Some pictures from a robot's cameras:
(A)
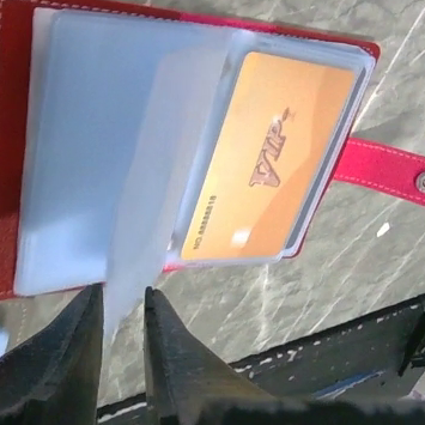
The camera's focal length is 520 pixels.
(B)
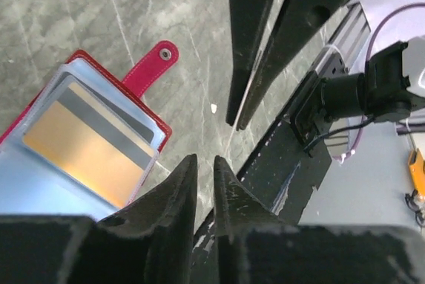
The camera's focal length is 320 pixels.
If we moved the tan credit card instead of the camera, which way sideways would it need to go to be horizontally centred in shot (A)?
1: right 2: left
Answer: 2
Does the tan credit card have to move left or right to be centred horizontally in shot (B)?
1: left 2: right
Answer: 2
